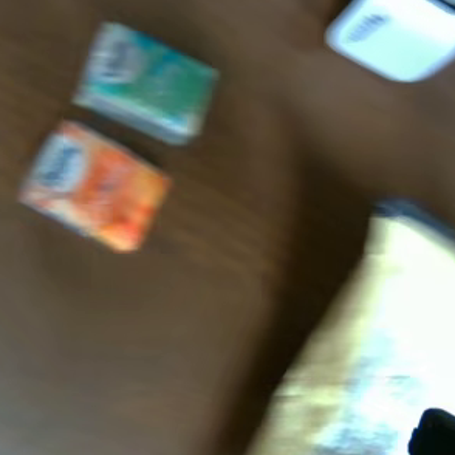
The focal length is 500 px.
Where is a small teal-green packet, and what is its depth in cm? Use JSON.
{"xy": [147, 87], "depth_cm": 31.3}
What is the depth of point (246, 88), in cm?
37.0
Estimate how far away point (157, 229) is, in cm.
33.8
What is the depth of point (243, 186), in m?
0.36
